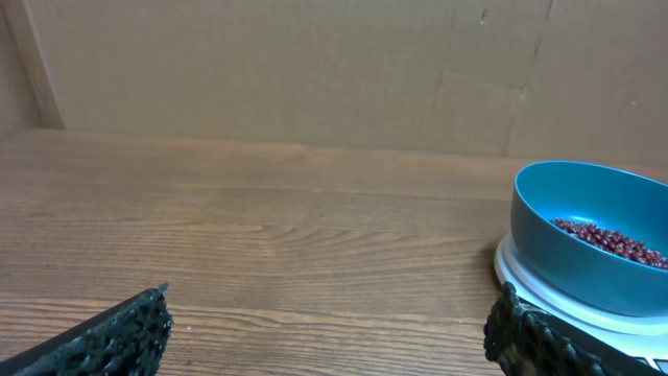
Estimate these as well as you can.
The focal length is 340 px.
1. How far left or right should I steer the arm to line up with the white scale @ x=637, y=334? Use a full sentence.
The off-center distance of the white scale @ x=637, y=334 from the gripper centerline is 23.8 centimeters to the right.
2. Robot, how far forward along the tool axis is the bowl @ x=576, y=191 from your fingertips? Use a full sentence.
The remaining forward travel before the fingers are even with the bowl @ x=576, y=191 is 25.2 centimeters.
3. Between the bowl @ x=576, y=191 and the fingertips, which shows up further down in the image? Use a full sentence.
In the image, the fingertips appear further down.
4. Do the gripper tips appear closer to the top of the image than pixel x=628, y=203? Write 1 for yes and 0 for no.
0.
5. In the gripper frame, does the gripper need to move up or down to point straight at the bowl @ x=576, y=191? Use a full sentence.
In the gripper's frame, the vertical direction toward the bowl @ x=576, y=191 is down.
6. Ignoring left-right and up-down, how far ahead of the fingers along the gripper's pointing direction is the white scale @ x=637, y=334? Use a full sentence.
Along the tool axis, the white scale @ x=637, y=334 sits beyond the tool tip by 11.7 centimeters.
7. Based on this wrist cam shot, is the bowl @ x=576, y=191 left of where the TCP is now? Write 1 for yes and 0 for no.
0
